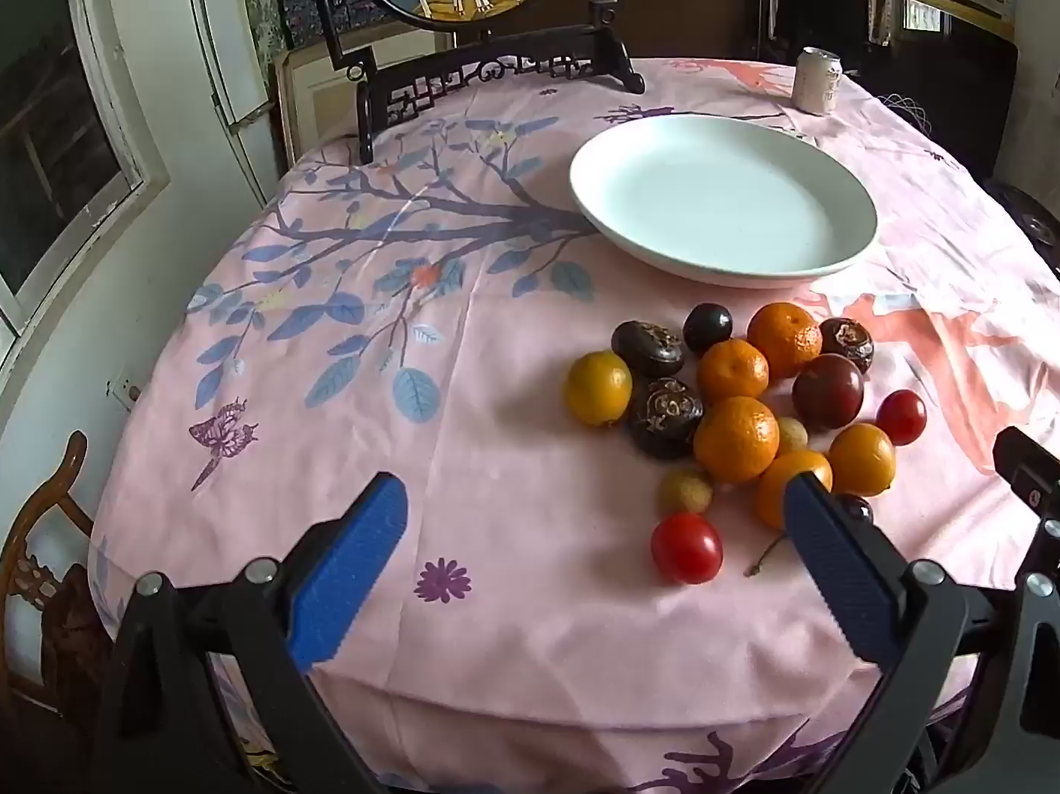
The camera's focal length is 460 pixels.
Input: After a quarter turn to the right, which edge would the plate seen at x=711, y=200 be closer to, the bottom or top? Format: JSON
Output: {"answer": "bottom"}
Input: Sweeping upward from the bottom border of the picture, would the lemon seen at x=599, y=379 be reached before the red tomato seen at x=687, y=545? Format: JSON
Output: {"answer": "no"}
